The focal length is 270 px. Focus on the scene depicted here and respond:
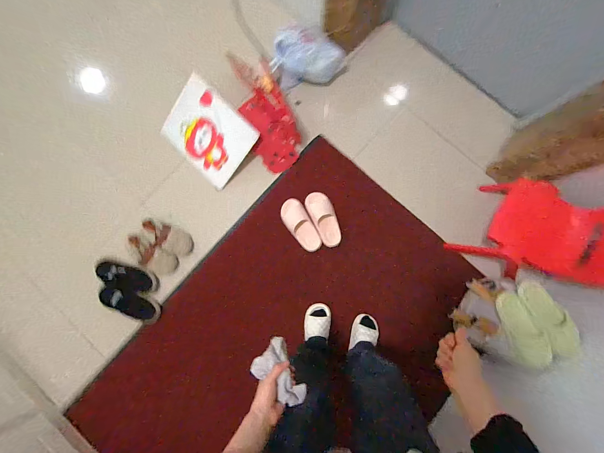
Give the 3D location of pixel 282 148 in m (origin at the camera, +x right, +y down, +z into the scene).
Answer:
(-0.087, -0.347, 1.211)

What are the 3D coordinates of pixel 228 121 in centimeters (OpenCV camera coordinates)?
(-31.1, -44.8, 115.4)

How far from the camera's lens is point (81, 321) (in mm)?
1196

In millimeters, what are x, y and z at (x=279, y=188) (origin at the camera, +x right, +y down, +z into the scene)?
(-102, -176, 1247)

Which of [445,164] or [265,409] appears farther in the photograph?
[445,164]

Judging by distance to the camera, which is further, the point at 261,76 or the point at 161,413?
the point at 261,76

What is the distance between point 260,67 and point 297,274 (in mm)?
969

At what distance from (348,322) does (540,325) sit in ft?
2.119

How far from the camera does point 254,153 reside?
1.210 metres

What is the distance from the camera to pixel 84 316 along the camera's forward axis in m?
1.209

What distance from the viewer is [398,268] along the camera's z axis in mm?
1225

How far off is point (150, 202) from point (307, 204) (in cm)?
68.1

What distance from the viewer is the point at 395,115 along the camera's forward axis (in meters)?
1.364

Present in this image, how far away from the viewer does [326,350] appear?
1.117 metres

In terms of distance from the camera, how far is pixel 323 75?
123.6 centimetres

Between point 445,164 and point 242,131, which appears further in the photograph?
point 445,164

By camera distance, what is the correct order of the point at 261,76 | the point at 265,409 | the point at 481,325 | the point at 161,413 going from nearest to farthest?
the point at 265,409 → the point at 481,325 → the point at 161,413 → the point at 261,76

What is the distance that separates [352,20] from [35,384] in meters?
1.884

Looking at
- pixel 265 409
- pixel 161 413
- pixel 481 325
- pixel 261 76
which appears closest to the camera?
pixel 265 409

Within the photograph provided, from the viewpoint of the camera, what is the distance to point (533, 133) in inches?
46.39

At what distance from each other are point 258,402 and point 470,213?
1.265m

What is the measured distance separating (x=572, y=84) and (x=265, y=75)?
124.8cm

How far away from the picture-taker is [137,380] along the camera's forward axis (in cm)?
109.9
